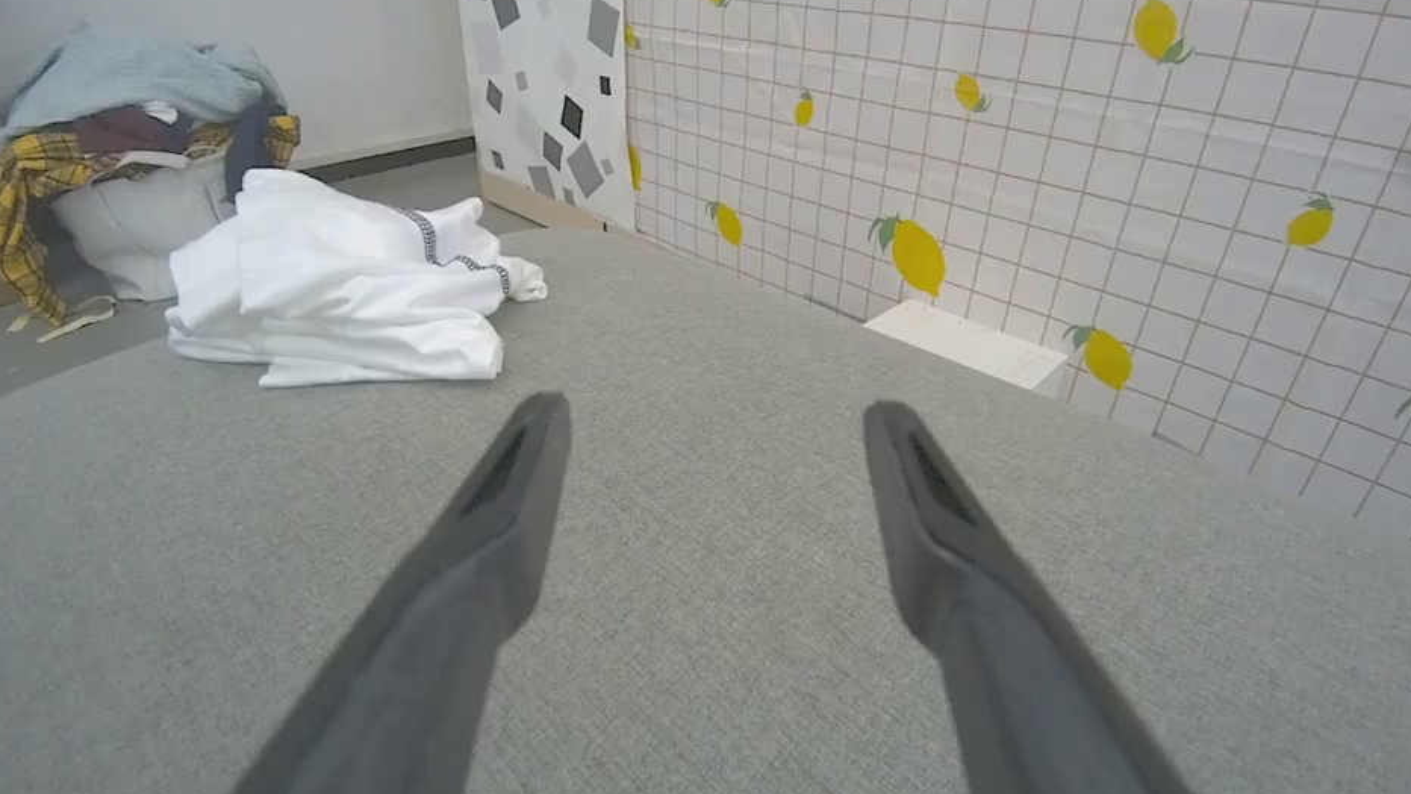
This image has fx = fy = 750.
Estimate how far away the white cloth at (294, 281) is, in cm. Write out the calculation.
True span ~ 17.3 cm
Edges: (172, 263), (492, 311)
Span in pixels = sqrt((492 - 172)**2 + (311 - 263)**2) = 324 px
Distance = focal length * true span / span in pixels = 750 * 17.3 / 324 = 40.0 cm
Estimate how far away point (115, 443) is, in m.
0.38
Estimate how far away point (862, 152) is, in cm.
99.1
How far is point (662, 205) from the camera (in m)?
1.31
